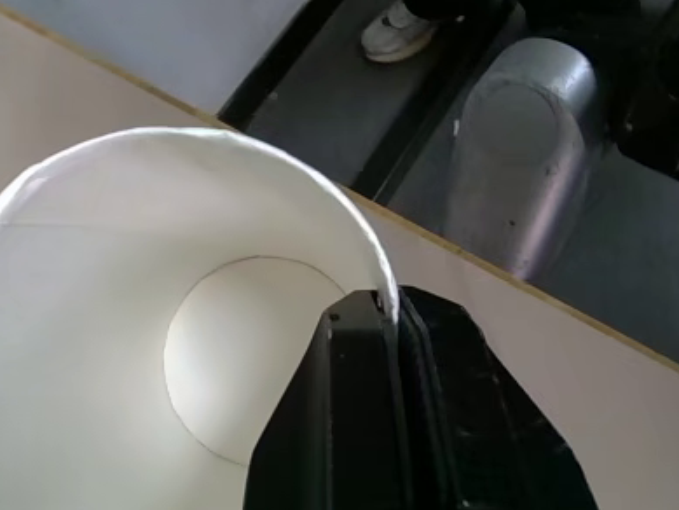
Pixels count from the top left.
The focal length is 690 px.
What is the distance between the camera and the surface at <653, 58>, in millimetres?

362

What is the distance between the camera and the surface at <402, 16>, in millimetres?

1217

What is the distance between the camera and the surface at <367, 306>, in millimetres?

87

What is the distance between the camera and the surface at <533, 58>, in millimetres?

410

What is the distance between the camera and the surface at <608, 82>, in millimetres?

404

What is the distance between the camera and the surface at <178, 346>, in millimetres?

153

